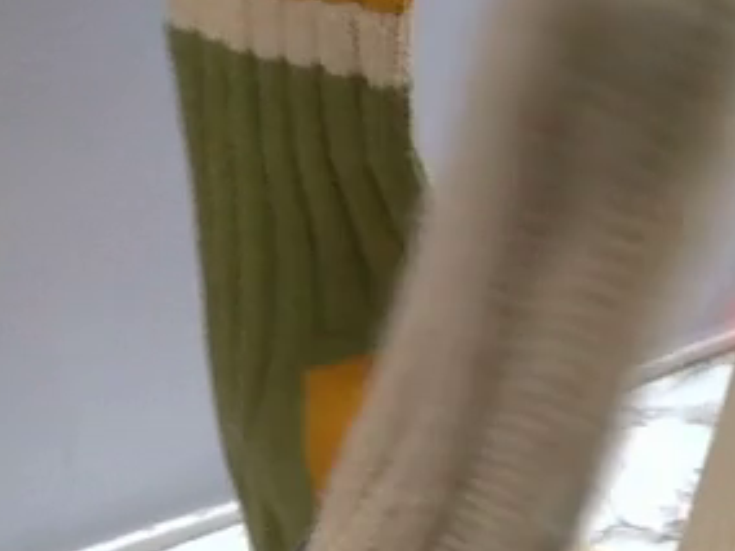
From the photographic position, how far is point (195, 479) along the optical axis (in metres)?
0.480

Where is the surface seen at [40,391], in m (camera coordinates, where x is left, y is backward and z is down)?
(0.132, -0.417, 0.048)

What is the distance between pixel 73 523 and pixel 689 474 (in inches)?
12.32

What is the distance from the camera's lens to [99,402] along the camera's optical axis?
0.435m

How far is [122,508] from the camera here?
0.466 m

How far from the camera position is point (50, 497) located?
0.444 meters

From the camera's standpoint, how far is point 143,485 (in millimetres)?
466

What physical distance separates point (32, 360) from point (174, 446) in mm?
85

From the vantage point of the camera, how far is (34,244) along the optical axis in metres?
0.386

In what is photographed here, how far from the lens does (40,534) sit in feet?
1.472

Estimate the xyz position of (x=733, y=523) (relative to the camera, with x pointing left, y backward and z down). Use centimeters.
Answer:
(-13.7, -36.4, 9.3)

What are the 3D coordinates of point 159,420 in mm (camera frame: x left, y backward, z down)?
(92, -455, 65)

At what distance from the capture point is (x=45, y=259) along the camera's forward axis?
39.2cm

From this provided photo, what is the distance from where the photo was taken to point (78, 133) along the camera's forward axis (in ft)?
1.229
